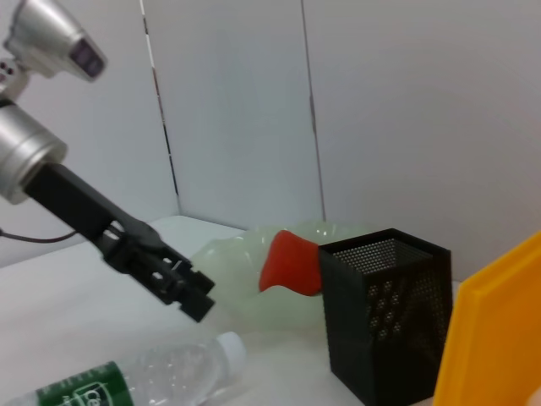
point (82, 170) depth estimate: 34.6 inches
closest between point (117, 174) and point (418, 315): point (418, 315)
camera depth of point (493, 132): 18.9 inches
